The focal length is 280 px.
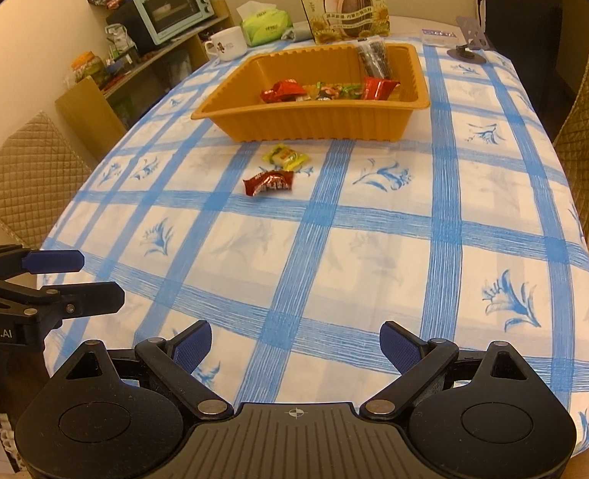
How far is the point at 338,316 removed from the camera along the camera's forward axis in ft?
0.68

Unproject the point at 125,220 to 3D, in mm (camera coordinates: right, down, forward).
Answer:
(-233, -29, 346)

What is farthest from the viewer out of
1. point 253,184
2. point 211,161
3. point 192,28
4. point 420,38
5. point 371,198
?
point 192,28

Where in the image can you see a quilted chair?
[32, 174]

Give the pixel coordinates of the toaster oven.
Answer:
(170, 13)

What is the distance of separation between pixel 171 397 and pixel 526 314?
0.786ft

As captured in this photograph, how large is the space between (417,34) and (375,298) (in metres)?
0.70

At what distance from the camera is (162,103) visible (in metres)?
0.59

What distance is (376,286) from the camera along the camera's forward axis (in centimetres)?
21.4

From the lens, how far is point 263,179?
0.29m

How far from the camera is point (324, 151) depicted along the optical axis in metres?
0.32

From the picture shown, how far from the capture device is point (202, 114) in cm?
31.3

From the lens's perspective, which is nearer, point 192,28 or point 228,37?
point 228,37

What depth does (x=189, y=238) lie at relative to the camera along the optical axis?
29.1 centimetres

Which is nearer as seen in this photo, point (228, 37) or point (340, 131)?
point (340, 131)

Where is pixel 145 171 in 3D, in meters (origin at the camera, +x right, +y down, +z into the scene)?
(-0.238, -0.111, 0.406)

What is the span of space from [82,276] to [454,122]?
1.751ft

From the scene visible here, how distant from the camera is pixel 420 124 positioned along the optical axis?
31.5cm

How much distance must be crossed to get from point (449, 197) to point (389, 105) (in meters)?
0.10
